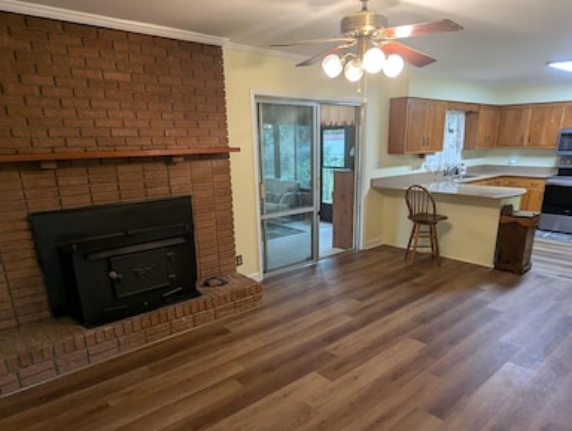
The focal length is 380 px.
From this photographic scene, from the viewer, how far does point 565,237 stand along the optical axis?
236 inches

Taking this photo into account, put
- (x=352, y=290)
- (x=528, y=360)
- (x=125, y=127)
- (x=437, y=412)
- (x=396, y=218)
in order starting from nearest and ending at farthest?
(x=437, y=412) → (x=528, y=360) → (x=125, y=127) → (x=352, y=290) → (x=396, y=218)

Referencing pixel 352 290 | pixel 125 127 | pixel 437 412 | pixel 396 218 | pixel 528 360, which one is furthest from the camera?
pixel 396 218

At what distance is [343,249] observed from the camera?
5.57 metres

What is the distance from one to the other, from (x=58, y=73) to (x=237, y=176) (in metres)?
1.75

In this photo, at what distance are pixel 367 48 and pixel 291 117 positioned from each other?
205cm

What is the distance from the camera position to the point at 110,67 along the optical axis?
318 cm

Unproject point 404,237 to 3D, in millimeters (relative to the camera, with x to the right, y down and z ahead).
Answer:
(1753, 367, 5611)

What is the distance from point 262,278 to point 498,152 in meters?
5.98

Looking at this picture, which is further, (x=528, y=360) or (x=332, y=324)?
(x=332, y=324)

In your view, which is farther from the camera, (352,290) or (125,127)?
(352,290)

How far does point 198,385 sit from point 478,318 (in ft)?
8.15

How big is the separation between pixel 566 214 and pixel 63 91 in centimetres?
701

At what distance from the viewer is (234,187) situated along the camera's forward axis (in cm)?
412

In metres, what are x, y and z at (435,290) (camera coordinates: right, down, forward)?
(1.61, 0.82, 4.02)

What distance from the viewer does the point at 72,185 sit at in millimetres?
3072

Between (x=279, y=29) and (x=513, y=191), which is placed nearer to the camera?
(x=279, y=29)

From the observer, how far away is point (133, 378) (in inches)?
103

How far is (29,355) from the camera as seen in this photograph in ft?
8.34

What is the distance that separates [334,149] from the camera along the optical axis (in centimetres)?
613

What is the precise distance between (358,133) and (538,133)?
12.8 feet

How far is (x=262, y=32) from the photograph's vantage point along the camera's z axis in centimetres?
349

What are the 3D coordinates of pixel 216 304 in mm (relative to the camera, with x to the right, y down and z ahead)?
(-624, 835, 3446)
